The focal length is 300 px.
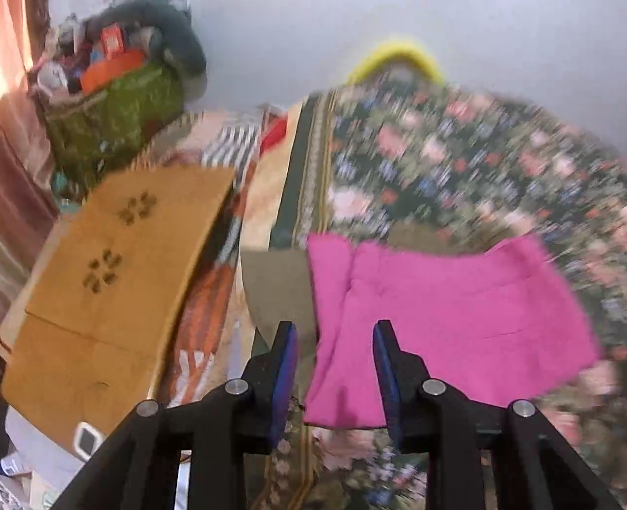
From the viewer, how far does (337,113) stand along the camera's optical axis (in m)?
0.468

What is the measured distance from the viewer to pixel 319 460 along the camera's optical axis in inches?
7.88

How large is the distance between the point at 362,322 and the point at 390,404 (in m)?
0.163

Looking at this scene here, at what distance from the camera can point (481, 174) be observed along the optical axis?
1.325 feet

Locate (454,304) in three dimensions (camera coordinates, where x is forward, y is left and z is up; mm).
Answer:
(240, -122, -44)

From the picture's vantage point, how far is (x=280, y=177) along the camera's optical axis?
1.391 feet

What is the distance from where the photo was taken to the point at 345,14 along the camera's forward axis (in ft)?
2.976

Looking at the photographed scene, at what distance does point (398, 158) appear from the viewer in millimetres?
416

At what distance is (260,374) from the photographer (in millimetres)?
86

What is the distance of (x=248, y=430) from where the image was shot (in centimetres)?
6.6

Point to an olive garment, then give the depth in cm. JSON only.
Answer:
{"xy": [275, 292], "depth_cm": 27.0}

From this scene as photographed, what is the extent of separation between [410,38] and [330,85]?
0.409 meters

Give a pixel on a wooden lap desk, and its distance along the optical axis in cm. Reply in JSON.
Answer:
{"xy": [109, 281], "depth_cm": 36.5}

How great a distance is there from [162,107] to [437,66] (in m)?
1.183

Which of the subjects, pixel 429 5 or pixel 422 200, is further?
pixel 429 5

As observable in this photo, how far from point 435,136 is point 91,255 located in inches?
23.33

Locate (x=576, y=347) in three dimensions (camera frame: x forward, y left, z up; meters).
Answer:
(0.164, -0.208, -0.075)

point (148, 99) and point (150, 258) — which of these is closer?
point (150, 258)

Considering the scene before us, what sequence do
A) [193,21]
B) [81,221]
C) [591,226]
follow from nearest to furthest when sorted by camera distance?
[591,226], [81,221], [193,21]

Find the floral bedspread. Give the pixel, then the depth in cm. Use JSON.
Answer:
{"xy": [506, 173], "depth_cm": 40.1}

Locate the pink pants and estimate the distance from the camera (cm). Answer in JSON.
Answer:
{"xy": [447, 321], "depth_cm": 23.2}
